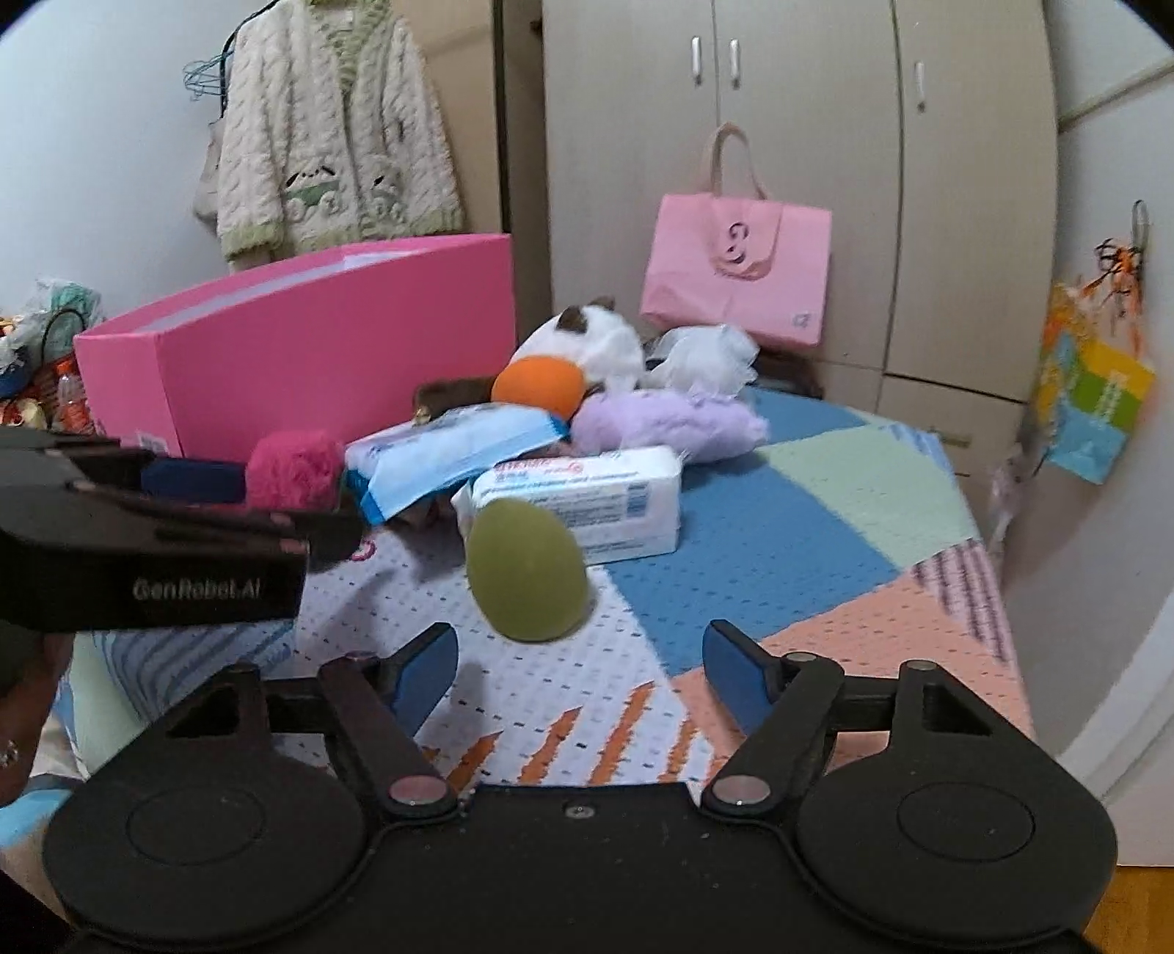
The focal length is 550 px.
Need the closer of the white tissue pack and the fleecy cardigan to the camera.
the white tissue pack
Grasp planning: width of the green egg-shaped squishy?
about 4.0 centimeters
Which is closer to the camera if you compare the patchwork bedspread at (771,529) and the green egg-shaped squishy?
the green egg-shaped squishy
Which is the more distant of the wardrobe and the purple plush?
the wardrobe
